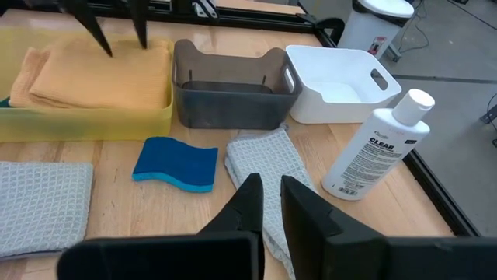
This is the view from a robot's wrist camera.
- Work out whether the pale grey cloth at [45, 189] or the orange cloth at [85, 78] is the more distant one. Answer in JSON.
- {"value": "orange cloth"}
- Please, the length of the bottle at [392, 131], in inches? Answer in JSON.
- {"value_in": 6.9}
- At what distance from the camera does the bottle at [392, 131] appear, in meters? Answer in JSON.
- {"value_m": 0.267}
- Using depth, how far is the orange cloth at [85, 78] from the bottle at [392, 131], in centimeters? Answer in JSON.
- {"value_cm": 40.9}
